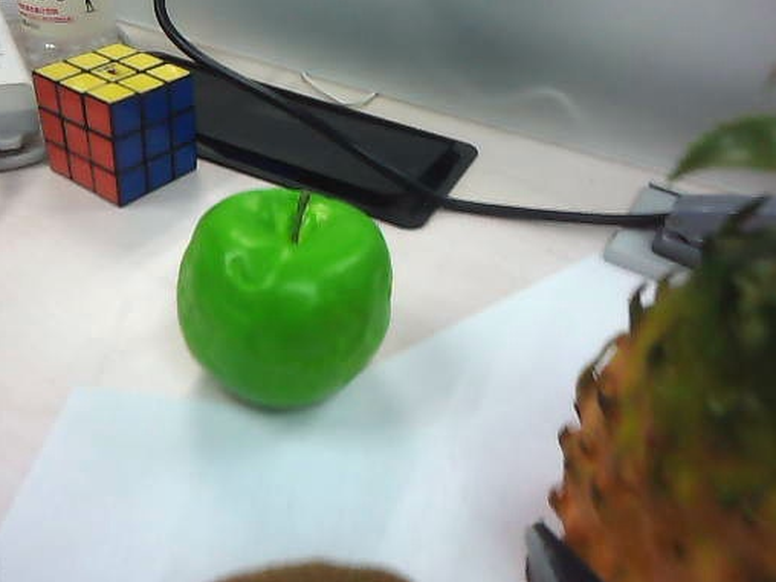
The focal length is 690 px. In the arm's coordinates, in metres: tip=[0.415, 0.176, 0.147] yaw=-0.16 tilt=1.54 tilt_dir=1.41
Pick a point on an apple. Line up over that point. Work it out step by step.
Apple: pixel (286, 272)
Where the gripper would land: below the picture
Offset right in the picture ≈ -0.002 m
Offset up in the picture ≈ 0.123 m
Picture right, in the arm's axes = (cos(yaw), sin(yaw)) = (cos(-0.16), sin(-0.16)) = (0.987, -0.159)
Picture up, in the arm's axes = (-sin(yaw), cos(yaw)) = (0.159, 0.987)
Move = offset right * picture right + offset up * picture up = -0.002 * (0.987, -0.159) + 0.123 * (0.159, 0.987) = (0.018, 0.122) m
New position = tip + move = (0.415, 0.176) + (0.018, 0.122) = (0.433, 0.298) m
Distance to move = sqrt(0.018^2 + 0.122^2) = 0.123 m
Lined up before the move (within 0.02 m)? 0.123 >= 0.02, so no
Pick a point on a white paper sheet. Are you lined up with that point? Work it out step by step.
White paper sheet: pixel (419, 474)
Where the gripper would land: below the picture
Offset right in the picture ≈ 0.049 m
Offset up in the picture ≈ 0.103 m
Picture right, in the arm's axes = (cos(yaw), sin(yaw)) = (cos(-0.16), sin(-0.16)) = (0.987, -0.159)
Picture up, in the arm's axes = (-sin(yaw), cos(yaw)) = (0.159, 0.987)
Move = offset right * picture right + offset up * picture up = 0.049 * (0.987, -0.159) + 0.103 * (0.159, 0.987) = (0.065, 0.094) m
New position = tip + move = (0.415, 0.176) + (0.065, 0.094) = (0.480, 0.270) m
Distance to move = sqrt(0.065^2 + 0.094^2) = 0.114 m
Lined up (within 0.02 m)? 0.114 >= 0.02, so no
